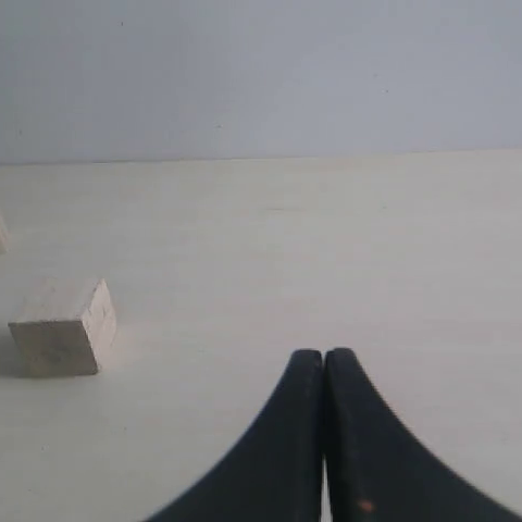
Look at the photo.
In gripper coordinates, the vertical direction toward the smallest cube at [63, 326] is down.
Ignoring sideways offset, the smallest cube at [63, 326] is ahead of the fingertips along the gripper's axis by 21.7 cm.
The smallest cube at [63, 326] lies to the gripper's left.
